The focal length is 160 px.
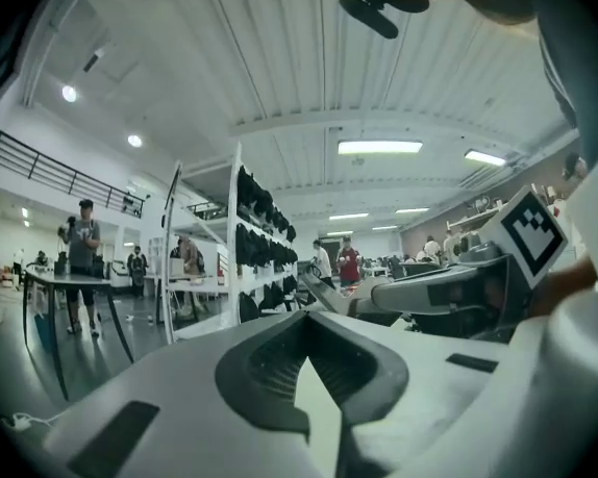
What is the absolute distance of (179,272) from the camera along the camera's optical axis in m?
2.23

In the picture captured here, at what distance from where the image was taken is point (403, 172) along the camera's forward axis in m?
2.97

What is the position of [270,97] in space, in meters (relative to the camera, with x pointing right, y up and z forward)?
(-0.342, 1.598, 1.403)

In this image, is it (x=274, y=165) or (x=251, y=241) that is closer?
(x=251, y=241)

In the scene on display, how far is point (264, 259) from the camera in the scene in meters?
1.28

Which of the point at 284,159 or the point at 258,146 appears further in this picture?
the point at 284,159

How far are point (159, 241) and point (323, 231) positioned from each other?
5746 millimetres

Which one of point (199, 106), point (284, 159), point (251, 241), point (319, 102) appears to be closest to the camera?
point (251, 241)

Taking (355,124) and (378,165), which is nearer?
(355,124)

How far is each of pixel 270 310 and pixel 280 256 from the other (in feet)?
2.16

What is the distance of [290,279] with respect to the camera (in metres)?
2.17

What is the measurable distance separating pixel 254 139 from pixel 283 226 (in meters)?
1.38

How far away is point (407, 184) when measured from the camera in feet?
10.76

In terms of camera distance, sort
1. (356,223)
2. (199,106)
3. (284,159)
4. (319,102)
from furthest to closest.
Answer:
(356,223), (284,159), (319,102), (199,106)

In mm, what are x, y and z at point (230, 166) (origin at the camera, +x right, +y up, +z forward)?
(-506, 534, 1052)

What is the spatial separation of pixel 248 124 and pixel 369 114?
5.006 feet

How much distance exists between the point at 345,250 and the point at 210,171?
279.9 cm

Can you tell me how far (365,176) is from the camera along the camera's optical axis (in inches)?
127.12

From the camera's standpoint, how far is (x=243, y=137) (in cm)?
178.1

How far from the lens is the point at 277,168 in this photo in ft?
9.33

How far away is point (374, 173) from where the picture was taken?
10.102 feet

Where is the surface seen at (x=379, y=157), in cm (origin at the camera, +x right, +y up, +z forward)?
(150.7, 153.2, 254.3)

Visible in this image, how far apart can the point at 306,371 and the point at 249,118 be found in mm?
2427
